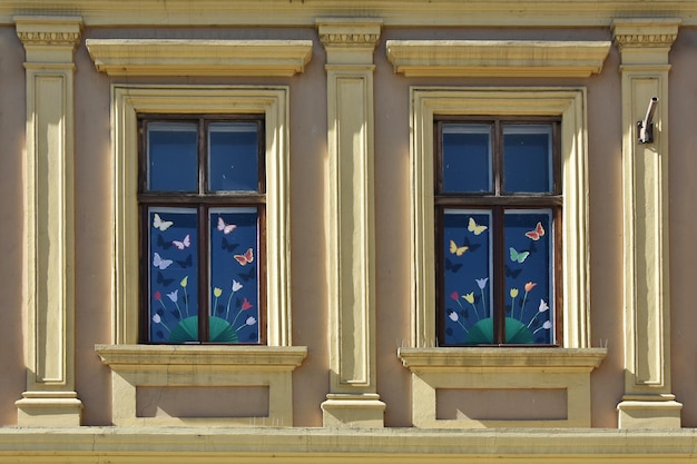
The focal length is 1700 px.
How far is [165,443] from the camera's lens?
38.5 ft

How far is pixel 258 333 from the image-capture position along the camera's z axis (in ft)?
40.1

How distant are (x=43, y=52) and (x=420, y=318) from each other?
331cm

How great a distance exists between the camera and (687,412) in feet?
39.5

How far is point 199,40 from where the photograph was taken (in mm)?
12234

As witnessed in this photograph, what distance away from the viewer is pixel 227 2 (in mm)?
12297

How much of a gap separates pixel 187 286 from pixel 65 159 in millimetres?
1262

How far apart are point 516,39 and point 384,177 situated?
1.39 metres

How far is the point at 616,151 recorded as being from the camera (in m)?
12.3

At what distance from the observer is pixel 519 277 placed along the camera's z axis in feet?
40.5

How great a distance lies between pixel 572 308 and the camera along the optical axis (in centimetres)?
1217

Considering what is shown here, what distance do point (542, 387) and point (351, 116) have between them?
237cm

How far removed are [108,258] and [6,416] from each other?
52.1 inches

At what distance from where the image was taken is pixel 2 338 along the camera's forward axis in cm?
1205

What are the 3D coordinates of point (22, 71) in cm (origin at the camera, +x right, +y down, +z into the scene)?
(-234, -115, 1224)

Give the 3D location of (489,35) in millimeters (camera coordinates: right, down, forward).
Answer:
(1022, -1430, 12352)

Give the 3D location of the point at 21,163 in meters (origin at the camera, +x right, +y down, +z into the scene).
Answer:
(-2.34, -0.50, 12.20)

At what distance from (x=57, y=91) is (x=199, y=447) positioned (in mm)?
2756
